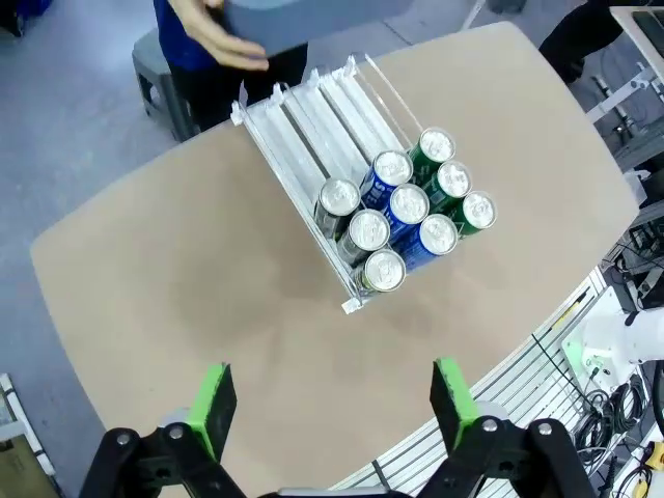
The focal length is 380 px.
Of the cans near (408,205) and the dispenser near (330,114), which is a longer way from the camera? the dispenser
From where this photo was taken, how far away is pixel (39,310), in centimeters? 124.5 centimeters
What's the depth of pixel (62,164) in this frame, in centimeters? 138.8 centimeters
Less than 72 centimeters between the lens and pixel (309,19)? yep
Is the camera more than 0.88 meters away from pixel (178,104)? yep
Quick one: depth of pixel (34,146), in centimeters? 137.7 centimeters
